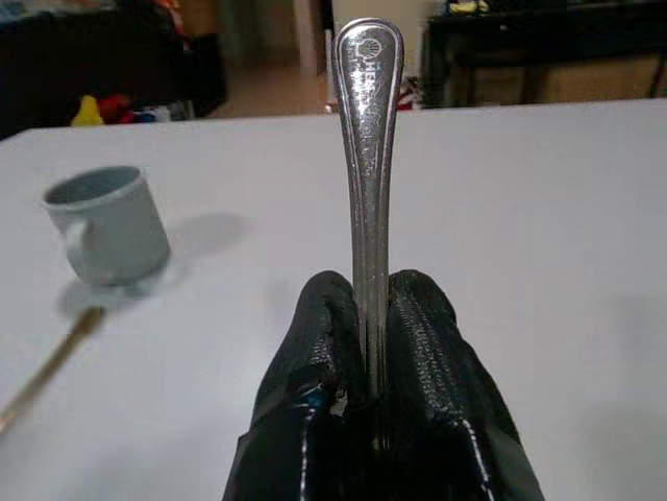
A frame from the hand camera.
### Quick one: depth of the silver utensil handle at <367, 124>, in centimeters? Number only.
10.3

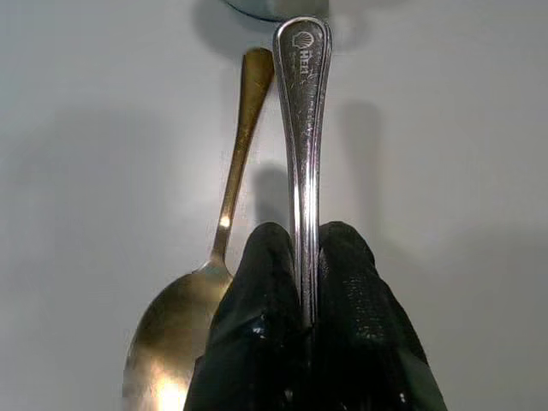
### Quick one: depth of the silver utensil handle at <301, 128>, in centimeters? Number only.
9.6

